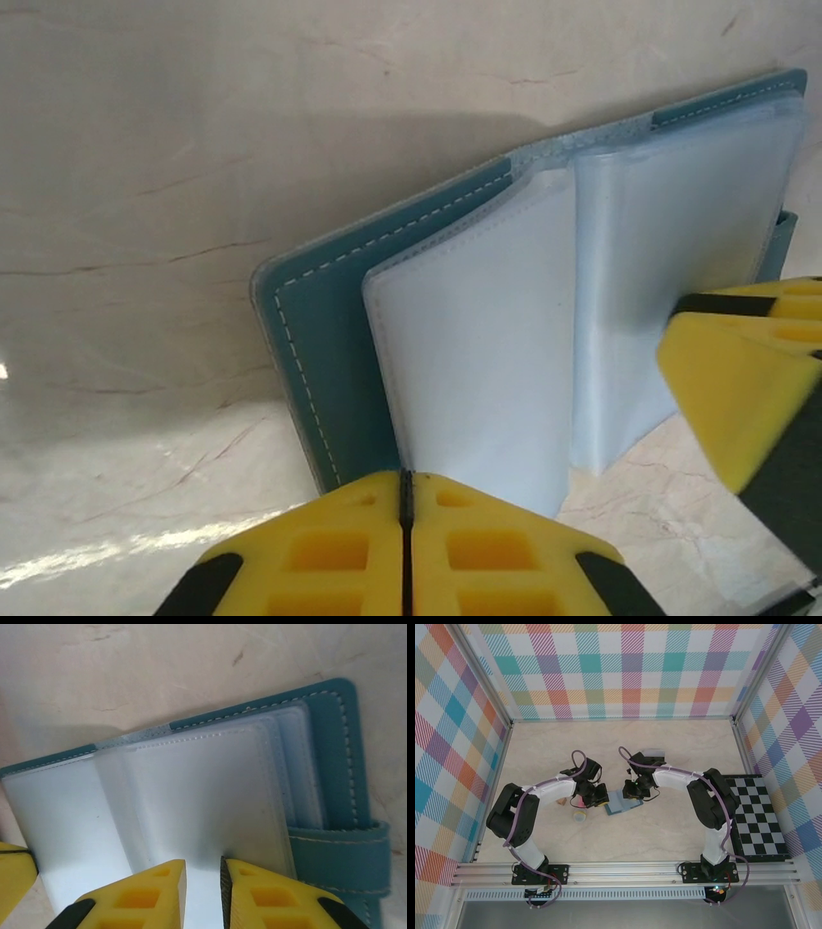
So how far away from us is the open card holder at (309, 372) in this picture, in inches? Round it. 3 in.
Identify the one closer to the camera: the surface at (639, 281) or the surface at (312, 461). The surface at (312, 461).
What's the 3D distance the surface at (312, 461) to the surface at (639, 281), in inches? Round it. 4 in.
i need the depth for the surface at (116, 176)
Measure in inches. Round it. 3 in.
